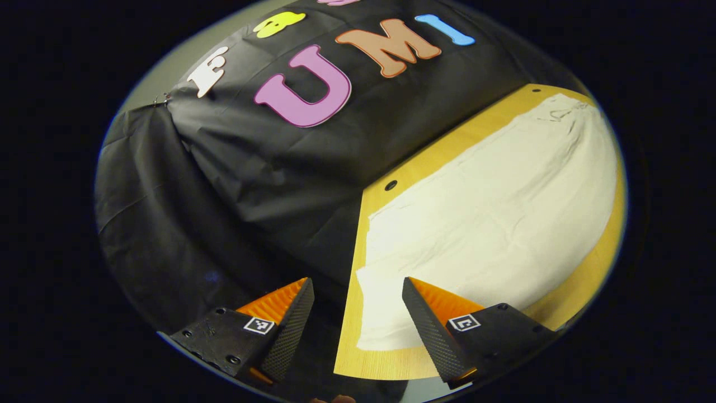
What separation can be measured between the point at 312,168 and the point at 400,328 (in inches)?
23.67

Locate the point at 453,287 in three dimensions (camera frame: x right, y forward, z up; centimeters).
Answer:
(12.3, 18.2, -12.0)

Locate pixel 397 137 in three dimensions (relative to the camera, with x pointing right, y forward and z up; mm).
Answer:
(139, 580, 268)

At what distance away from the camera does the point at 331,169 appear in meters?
0.643

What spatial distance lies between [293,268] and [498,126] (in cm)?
98.0

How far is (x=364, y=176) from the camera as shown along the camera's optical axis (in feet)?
2.247

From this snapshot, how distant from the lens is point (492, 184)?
26.8cm

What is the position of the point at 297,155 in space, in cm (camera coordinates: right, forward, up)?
(-21.1, 58.4, 19.7)

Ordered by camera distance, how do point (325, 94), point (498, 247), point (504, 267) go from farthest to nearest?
point (325, 94) → point (498, 247) → point (504, 267)

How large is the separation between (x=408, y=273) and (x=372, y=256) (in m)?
0.116

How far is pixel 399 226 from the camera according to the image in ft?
1.271

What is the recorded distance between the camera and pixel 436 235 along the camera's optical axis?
283mm

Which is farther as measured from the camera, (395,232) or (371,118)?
(371,118)

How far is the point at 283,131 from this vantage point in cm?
53.1

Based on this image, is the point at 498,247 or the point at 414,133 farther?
the point at 414,133

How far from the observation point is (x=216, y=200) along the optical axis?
549 millimetres

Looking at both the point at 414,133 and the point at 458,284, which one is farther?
the point at 414,133

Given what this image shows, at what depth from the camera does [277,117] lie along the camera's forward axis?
0.500m

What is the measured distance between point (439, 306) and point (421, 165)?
0.561m

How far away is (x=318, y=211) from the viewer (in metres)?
0.711

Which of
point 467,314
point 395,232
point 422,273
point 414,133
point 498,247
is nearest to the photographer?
point 467,314

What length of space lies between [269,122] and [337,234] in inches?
22.37

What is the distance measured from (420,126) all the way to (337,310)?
886mm
